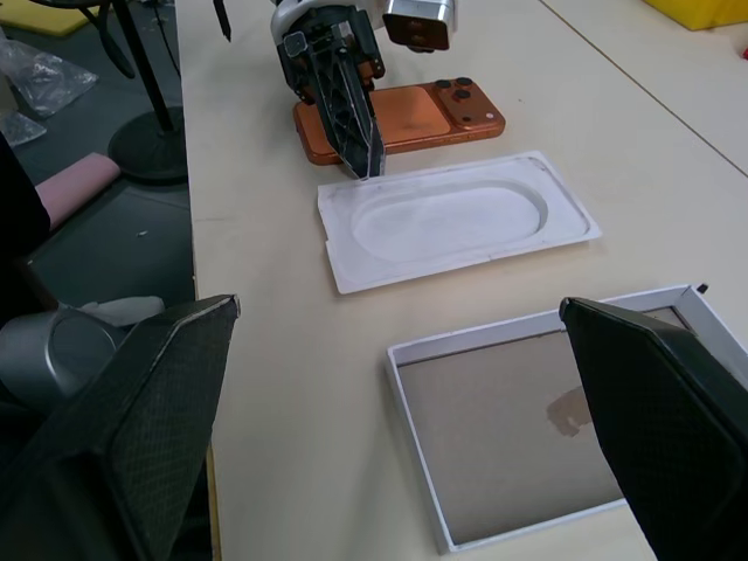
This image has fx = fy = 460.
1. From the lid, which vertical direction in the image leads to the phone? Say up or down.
up
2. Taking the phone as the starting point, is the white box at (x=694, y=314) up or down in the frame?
down
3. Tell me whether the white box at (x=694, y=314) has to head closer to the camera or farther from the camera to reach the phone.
farther
